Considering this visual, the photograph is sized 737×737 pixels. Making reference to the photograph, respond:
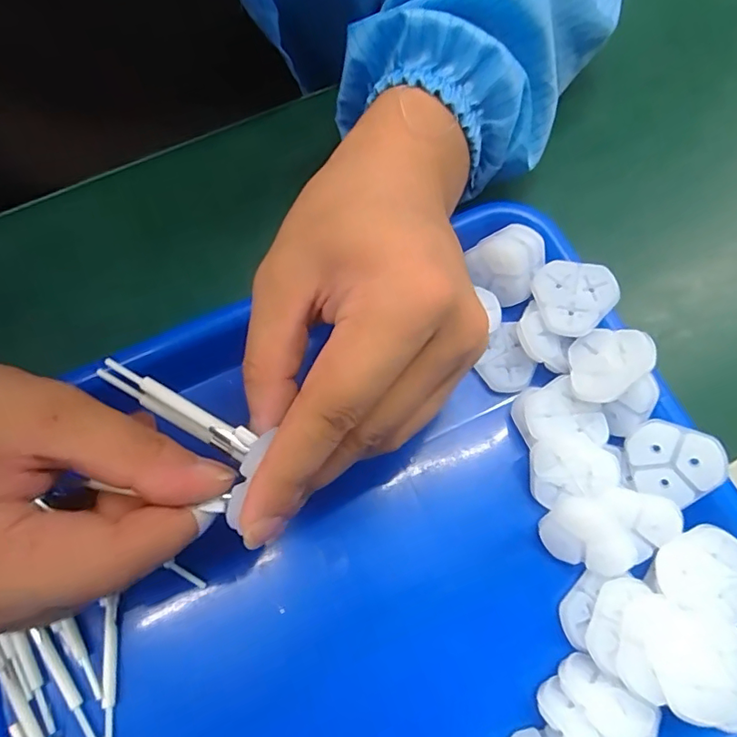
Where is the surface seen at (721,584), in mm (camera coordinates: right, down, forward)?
(141, 87, 208)

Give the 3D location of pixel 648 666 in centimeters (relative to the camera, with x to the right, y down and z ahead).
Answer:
(10.6, 11.2, 19.6)

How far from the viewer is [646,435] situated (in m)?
0.232

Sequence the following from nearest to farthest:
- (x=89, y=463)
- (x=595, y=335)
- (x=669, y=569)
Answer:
(x=89, y=463), (x=669, y=569), (x=595, y=335)

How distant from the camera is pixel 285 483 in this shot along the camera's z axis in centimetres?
15.9

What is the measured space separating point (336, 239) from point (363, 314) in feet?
0.107

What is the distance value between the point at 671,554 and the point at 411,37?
241 mm

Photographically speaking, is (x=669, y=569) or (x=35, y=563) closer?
(x=35, y=563)

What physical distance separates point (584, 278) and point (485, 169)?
0.071 metres

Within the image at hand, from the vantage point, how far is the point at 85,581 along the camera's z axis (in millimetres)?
147

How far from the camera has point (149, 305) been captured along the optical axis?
299 millimetres

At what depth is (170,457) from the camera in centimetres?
17.1

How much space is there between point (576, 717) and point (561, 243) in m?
0.205

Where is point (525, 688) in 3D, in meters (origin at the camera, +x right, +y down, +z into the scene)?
(0.068, 0.139, 0.225)

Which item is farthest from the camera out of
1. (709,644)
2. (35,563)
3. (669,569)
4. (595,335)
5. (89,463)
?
(595,335)

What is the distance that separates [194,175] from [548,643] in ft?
1.008

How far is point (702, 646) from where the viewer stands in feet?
0.638

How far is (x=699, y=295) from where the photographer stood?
11.08 inches

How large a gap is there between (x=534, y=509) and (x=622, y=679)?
7.1 cm

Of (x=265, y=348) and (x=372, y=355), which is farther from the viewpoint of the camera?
(x=265, y=348)

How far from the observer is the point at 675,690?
0.620ft

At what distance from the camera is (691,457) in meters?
0.221

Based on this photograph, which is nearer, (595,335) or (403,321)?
(403,321)
